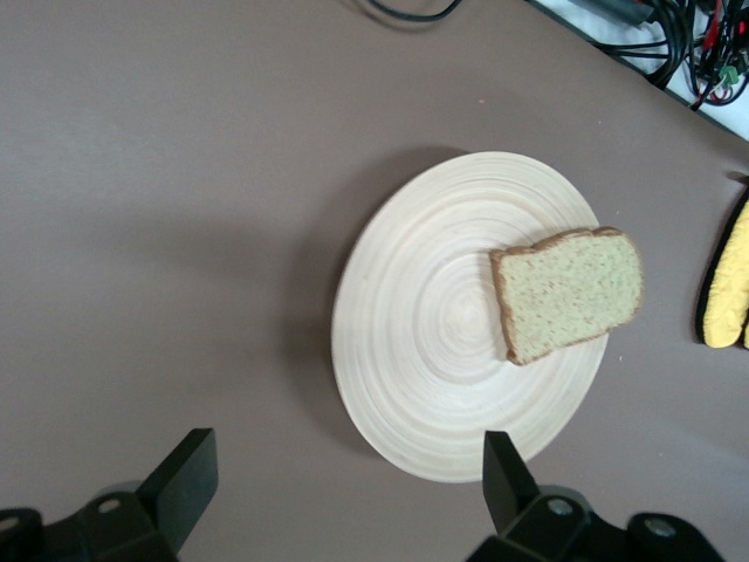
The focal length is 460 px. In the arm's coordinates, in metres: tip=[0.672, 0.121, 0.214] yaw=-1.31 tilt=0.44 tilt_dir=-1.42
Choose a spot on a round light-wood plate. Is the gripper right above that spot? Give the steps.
Round light-wood plate: at (427, 341)
Where the gripper would land: (250, 333)
Offset right in the image ≈ 0.158 m
Offset up in the image ≈ -0.025 m
Image right, in the arm's axes = (cos(yaw), sin(yaw)) = (cos(-1.31), sin(-1.31)) = (0.258, -0.966)
Image up, in the arm's axes = (-sin(yaw), cos(yaw)) = (0.966, 0.258)
Move = offset right · image right + offset up · image up = 0.158 · (0.258, -0.966) + (-0.025) · (0.966, 0.258) = (0.017, -0.159) m
Target = tip + move = (0.672, 0.121) + (0.017, -0.159) = (0.689, -0.038) m
Length of the move = √(0.017² + (-0.159)²) = 0.160 m
Lined up (within 0.02 m)? 0.160 ≥ 0.02, so no
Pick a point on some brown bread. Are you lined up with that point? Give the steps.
Brown bread: at (567, 294)
Where the gripper would land: (250, 333)
Offset right in the image ≈ 0.294 m
Offset up in the image ≈ 0.013 m
Image right, in the arm's axes = (cos(yaw), sin(yaw)) = (cos(-1.31), sin(-1.31)) = (0.258, -0.966)
Image up, in the arm's axes = (-sin(yaw), cos(yaw)) = (0.966, 0.258)
Move = offset right · image right + offset up · image up = 0.294 · (0.258, -0.966) + 0.013 · (0.966, 0.258) = (0.088, -0.281) m
Target = tip + move = (0.672, 0.121) + (0.088, -0.281) = (0.760, -0.160) m
Length of the move = √(0.088² + (-0.281)²) = 0.294 m
Lined up (within 0.02 m)? 0.294 ≥ 0.02, so no
